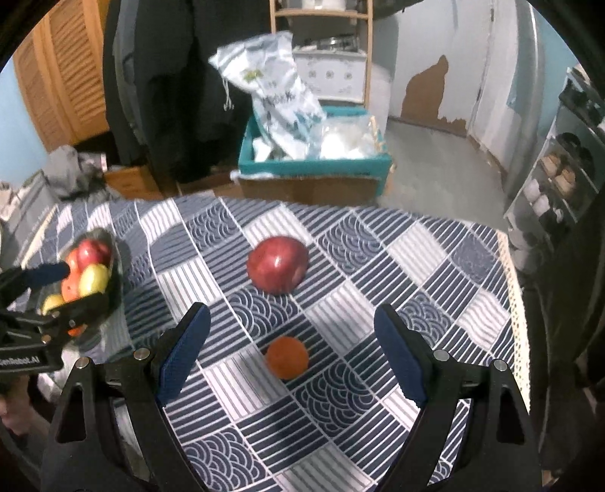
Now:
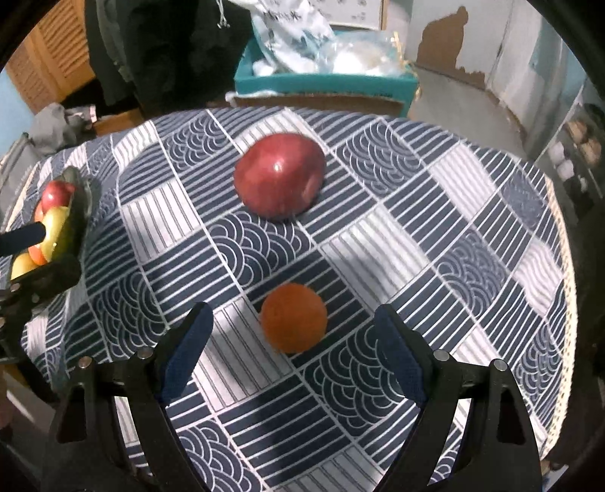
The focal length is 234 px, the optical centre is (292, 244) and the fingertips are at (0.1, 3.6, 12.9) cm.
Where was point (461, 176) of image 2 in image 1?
[414, 250]
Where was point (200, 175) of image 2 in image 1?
[218, 256]
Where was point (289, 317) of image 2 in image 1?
[284, 356]
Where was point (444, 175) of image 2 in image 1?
[400, 252]
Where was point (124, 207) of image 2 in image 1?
[159, 275]
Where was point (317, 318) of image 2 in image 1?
[303, 358]
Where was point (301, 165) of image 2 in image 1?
[292, 261]
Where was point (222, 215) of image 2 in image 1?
[237, 288]
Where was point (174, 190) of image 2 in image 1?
[199, 266]
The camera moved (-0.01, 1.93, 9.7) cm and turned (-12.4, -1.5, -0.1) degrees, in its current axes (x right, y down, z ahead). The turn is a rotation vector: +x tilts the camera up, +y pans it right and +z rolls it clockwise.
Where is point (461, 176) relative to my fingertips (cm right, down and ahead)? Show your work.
Match in image 1: (414, 250)
Lens distortion: too large to triangulate
Depth ≈ 20.1 cm
Right of the camera ≈ 18.6 cm
Down from the camera ≈ -7.5 cm
From the fingertips = (right, down, depth) − fingertips = (18.6, -7.5, 20.1) − (0.1, 3.6, 12.9) = (18.5, -11.1, 7.2) cm
Is that point where the fingertips would close? no
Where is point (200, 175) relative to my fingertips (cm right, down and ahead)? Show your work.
Match in image 1: (218, 256)
Lens distortion: too large to triangulate
Depth ≈ 22.6 cm
Right of the camera ≈ -9.7 cm
Down from the camera ≈ -7.3 cm
From the fingertips = (right, down, depth) − fingertips = (-9.7, -7.3, 22.6) − (0.1, 3.6, 12.9) = (-9.8, -10.9, 9.7) cm
Is that point where the fingertips would close? no
